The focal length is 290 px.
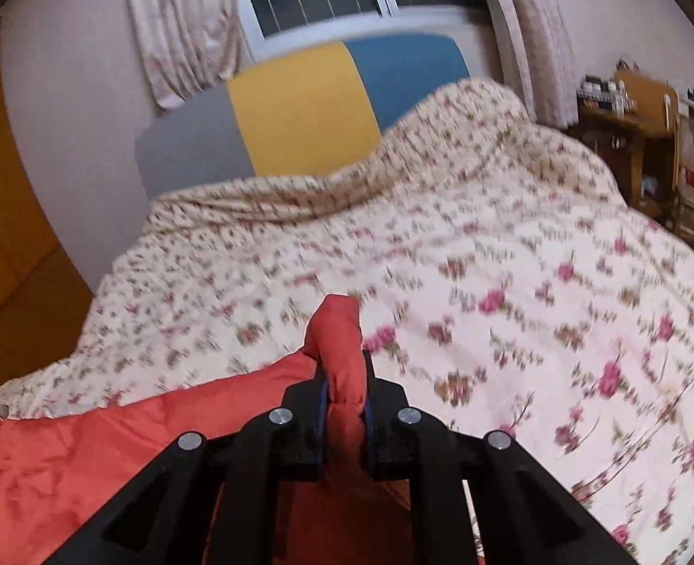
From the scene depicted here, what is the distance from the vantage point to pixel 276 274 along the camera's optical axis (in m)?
0.434

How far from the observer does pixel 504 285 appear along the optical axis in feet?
0.775

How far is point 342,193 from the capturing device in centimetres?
75.8

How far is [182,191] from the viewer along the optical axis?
785mm

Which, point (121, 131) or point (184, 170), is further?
point (121, 131)

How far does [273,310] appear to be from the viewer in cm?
29.1

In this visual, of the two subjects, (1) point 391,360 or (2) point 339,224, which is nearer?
(1) point 391,360

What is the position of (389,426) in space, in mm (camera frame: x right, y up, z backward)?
(12, -41, -76)

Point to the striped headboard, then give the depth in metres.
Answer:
(292, 106), 0.737 metres

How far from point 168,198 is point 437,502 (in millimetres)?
987

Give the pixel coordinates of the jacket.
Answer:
(102, 446)

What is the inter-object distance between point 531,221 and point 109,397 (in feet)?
1.803

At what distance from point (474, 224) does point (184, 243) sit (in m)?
0.770

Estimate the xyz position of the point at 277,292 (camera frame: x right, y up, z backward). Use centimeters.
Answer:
(-7.6, -1.1, -31.5)

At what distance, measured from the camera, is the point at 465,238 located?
30.3 centimetres

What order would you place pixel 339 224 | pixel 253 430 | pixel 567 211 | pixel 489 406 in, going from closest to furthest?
pixel 253 430
pixel 489 406
pixel 567 211
pixel 339 224

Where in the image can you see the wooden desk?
[636,125]

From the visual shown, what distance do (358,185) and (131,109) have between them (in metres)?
1.069

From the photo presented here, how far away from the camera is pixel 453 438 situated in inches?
2.63

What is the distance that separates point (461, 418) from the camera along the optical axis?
0.535ft
